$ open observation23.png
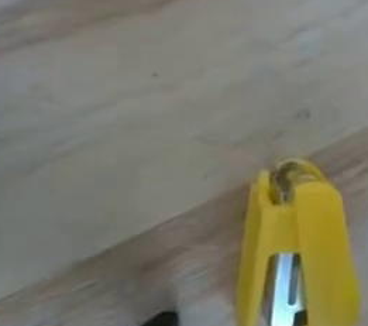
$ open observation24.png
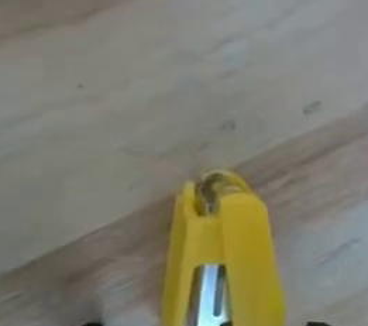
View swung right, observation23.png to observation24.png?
Yes

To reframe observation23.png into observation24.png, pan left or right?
Right

